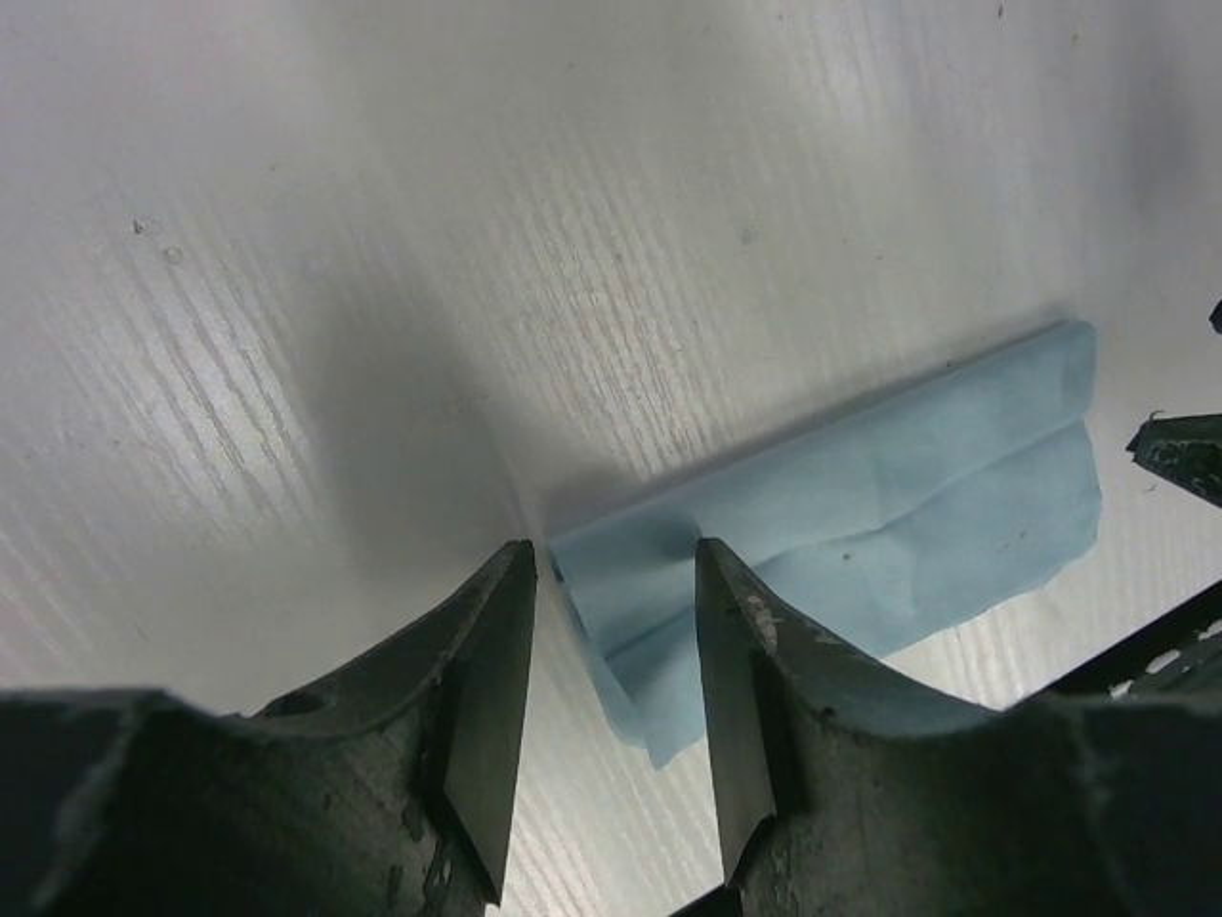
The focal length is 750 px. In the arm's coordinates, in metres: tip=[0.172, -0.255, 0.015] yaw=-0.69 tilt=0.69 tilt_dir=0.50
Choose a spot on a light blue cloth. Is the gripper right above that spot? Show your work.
Light blue cloth: at (936, 505)
Where the gripper would land: (605, 546)
Offset right in the image ≈ 0.084 m
Offset up in the image ≈ -0.001 m
Image right, in the arm's axes = (cos(yaw), sin(yaw)) = (cos(-0.69), sin(-0.69)) = (0.771, -0.637)
Image up, in the arm's axes = (-sin(yaw), cos(yaw)) = (0.637, 0.771)
Move = offset right × image right + offset up × image up = 0.084 × (0.771, -0.637) + (-0.001) × (0.637, 0.771) = (0.064, -0.054) m
Target = tip + move = (0.172, -0.255) + (0.064, -0.054) = (0.236, -0.309) m
Length of the move = √(0.064² + (-0.054)²) = 0.084 m
Lined up (within 0.02 m)? 0.084 ≥ 0.02, so no
